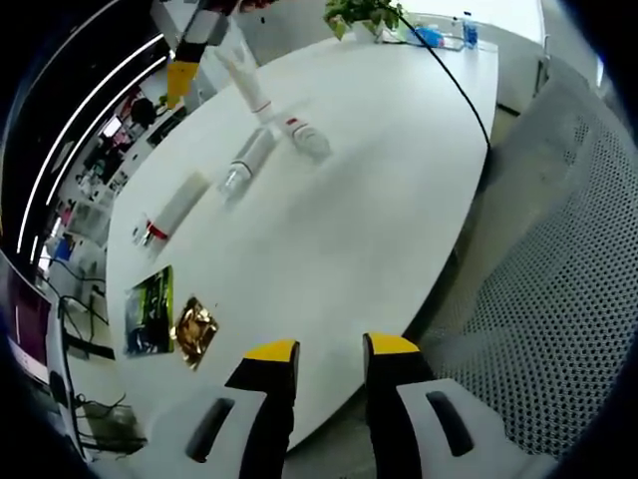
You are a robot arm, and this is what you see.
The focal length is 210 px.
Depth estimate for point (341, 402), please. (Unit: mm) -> 118 mm or so.
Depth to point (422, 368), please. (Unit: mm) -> It's about 68 mm away.
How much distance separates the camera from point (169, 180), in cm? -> 38.9 cm or so.
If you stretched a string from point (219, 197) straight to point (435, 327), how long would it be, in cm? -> My estimate is 29.7 cm.
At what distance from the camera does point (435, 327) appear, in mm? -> Maybe 130 mm.
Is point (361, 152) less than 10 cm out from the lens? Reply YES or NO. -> NO
